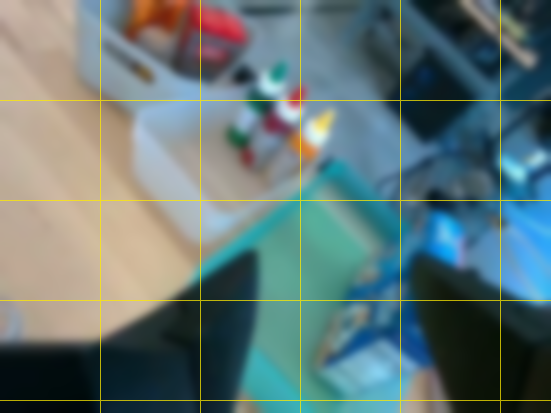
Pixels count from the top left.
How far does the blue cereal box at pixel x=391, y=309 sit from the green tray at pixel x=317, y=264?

14.0 cm.

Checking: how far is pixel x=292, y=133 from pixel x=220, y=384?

35.2 cm.

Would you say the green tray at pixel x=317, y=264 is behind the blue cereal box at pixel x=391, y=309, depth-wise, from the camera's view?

Yes.

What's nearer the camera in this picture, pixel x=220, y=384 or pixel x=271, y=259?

Pixel x=220, y=384.

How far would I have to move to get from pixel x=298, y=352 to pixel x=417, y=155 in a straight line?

246.4 cm.

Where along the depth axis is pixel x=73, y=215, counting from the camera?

32.3 cm.

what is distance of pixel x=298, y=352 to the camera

34.9 cm.

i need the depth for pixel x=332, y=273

42.3 cm.

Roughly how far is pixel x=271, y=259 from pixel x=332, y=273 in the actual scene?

7.8 cm.

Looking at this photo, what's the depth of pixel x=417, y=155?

255.4 cm.

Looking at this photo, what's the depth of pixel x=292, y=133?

40.6 cm.

